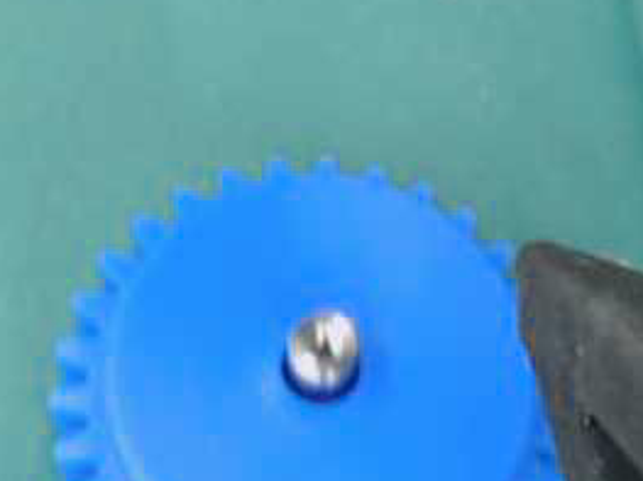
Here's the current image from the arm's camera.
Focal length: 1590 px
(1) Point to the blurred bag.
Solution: I can't spot any blurred bag.
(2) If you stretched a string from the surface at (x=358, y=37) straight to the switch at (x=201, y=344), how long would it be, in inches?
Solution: I don't see a switch.
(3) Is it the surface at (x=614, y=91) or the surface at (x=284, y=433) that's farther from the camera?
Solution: the surface at (x=614, y=91)
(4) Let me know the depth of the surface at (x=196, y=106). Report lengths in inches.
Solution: ~13.6 inches
